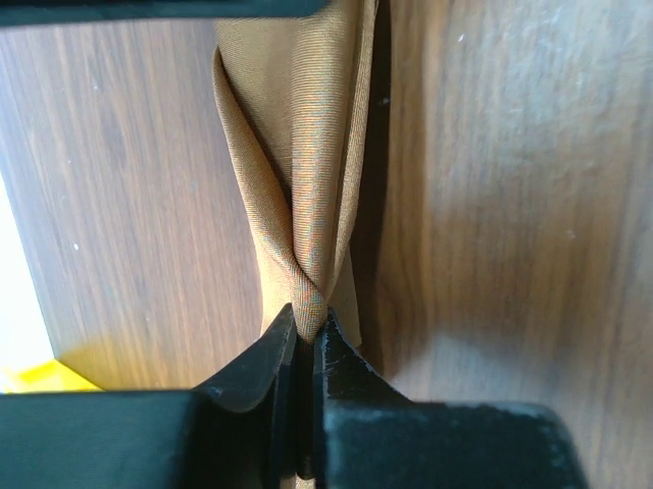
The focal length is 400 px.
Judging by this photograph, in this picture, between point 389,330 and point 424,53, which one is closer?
point 424,53

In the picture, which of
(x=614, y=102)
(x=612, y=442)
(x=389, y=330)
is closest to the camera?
(x=614, y=102)

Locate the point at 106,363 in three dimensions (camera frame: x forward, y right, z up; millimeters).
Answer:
(413, -237, -121)

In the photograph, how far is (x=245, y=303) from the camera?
0.220 m

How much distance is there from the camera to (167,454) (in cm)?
3.0

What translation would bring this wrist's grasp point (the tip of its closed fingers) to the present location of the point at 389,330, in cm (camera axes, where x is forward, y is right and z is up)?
(1.3, 3.1, -0.9)

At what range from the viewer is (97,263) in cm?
35.0

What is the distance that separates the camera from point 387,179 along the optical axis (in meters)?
0.143

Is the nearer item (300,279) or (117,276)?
(300,279)

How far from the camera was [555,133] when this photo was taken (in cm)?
10.6

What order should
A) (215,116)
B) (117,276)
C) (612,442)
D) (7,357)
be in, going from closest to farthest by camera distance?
(612,442)
(215,116)
(117,276)
(7,357)

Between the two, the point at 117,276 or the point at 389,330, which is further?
the point at 117,276

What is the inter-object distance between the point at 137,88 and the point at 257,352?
20.5 cm

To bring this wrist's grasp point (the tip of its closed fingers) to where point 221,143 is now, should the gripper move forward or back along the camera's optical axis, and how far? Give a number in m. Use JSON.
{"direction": "forward", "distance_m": 0.047}

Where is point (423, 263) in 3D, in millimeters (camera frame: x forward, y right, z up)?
(142, 32, -6)

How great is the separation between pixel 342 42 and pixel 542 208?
0.074m

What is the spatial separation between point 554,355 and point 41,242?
516mm

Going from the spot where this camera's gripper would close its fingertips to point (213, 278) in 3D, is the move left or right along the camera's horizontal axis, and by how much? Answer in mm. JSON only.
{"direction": "left", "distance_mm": 62}

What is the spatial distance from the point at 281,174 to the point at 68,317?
1.434 ft

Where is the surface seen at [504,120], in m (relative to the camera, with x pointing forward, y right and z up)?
(0.113, 0.049, 0.036)

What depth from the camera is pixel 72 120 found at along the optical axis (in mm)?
301

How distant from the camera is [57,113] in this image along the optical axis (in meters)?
0.316

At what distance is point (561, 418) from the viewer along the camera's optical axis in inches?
4.95

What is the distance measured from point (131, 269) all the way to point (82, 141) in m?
0.105

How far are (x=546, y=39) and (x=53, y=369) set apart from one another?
2.062 feet

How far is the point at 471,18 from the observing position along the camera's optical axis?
0.111 metres

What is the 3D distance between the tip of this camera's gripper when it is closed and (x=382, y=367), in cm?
4.4
